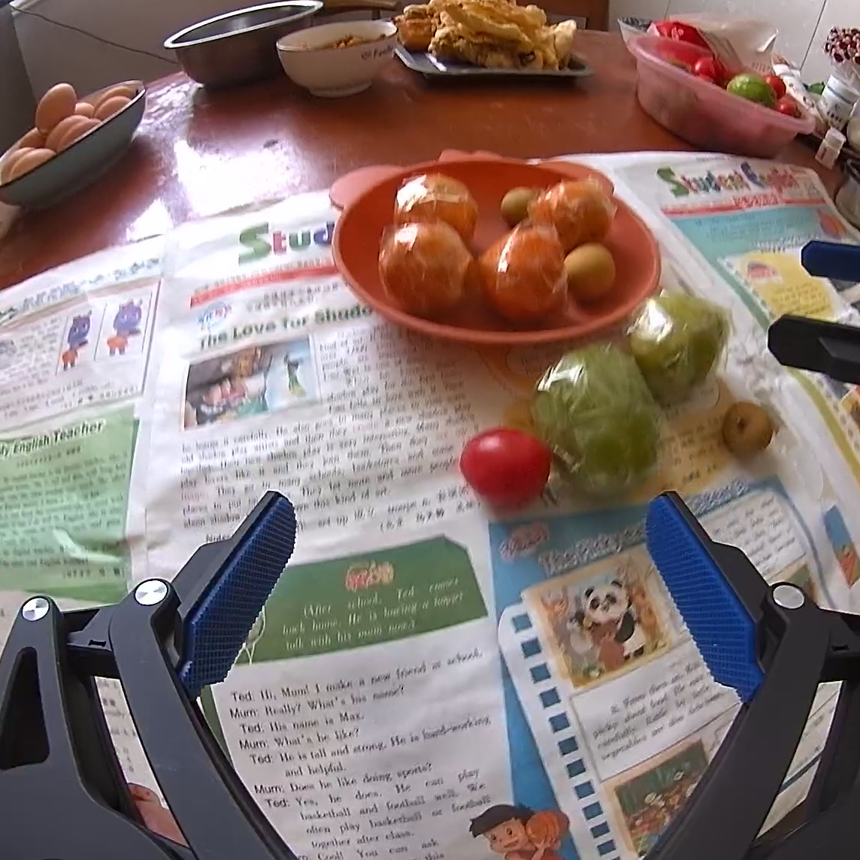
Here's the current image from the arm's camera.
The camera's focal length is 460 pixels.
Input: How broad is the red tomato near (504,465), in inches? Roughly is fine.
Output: Around 1 inch, I'd say.
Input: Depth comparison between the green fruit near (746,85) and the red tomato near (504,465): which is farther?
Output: The green fruit, it's more distant.
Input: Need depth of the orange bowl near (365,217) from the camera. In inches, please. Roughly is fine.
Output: The orange bowl near (365,217) sits about 8 inches away.
